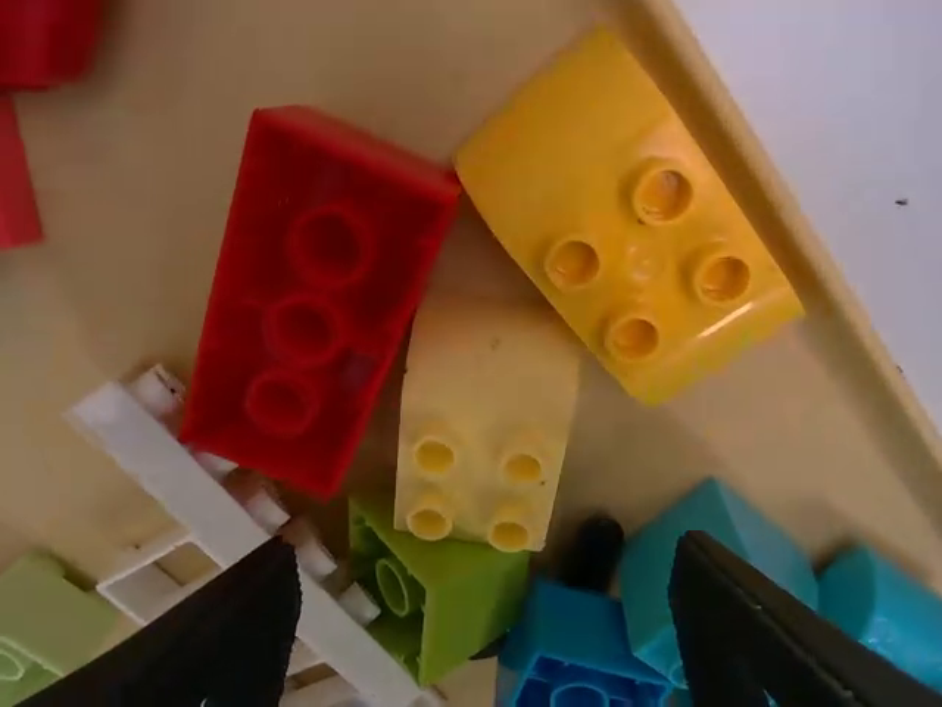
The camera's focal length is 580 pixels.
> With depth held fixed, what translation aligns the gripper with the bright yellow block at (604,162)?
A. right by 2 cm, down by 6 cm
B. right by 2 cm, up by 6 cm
B.
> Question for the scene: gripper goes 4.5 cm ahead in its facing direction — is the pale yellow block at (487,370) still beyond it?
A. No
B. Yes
A.
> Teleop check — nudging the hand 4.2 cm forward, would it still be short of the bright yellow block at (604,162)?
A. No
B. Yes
A.
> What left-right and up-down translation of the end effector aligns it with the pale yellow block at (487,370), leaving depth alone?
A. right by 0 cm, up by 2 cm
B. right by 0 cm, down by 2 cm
A.
